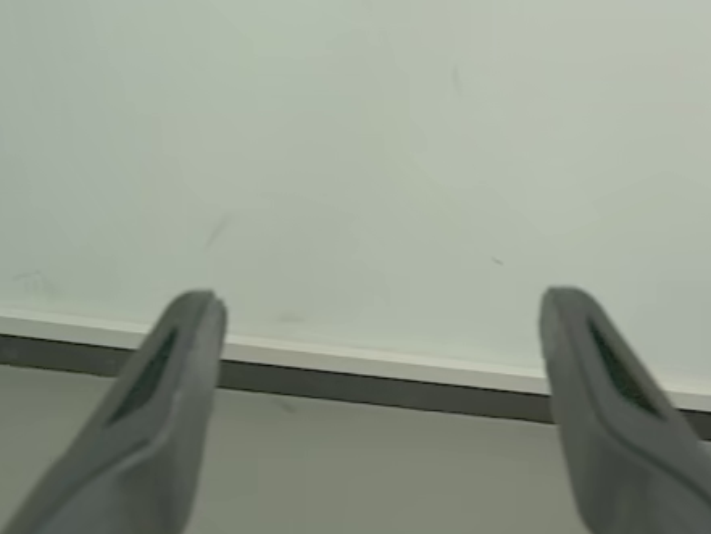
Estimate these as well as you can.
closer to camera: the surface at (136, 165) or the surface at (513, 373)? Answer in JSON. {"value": "surface at (136, 165)"}
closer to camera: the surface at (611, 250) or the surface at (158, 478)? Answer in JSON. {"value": "surface at (158, 478)"}
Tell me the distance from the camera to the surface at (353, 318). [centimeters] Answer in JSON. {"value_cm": 82.6}
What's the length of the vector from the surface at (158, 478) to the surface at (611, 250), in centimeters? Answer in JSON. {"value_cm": 75.3}
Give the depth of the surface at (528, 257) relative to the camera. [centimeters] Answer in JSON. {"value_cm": 78.8}
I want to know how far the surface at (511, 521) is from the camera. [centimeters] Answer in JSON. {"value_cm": 76.3}
